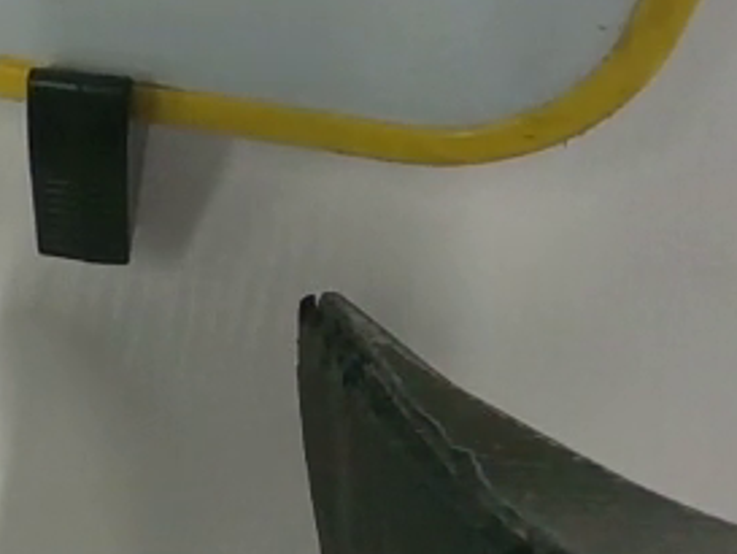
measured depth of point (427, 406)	10.8 cm
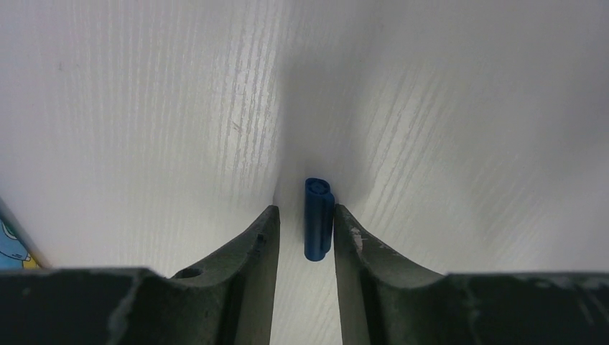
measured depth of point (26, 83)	12.8 cm
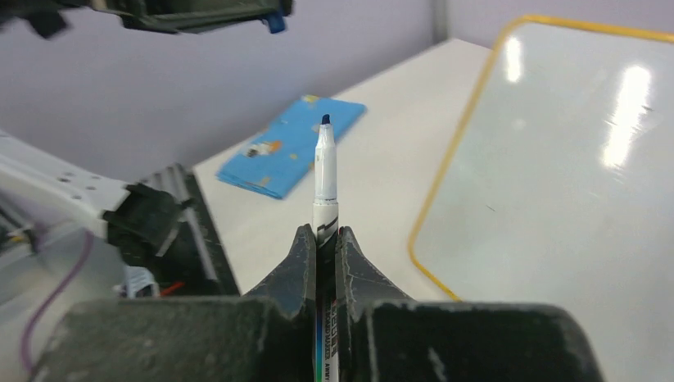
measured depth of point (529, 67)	31.6 cm
